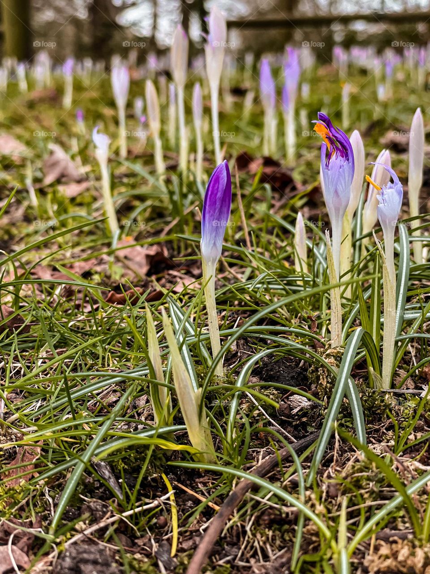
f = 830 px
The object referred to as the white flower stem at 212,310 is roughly 53 mm long.
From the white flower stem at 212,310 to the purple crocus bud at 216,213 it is 45 mm.
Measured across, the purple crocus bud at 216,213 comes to 11 mm.
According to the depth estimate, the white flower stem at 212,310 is 368 mm from the camera.
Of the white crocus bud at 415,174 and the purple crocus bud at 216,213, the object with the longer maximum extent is the white crocus bud.
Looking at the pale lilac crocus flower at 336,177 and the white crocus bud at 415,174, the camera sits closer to the pale lilac crocus flower.
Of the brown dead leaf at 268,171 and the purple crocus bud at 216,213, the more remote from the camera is the brown dead leaf.
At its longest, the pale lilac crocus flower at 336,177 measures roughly 72 mm.
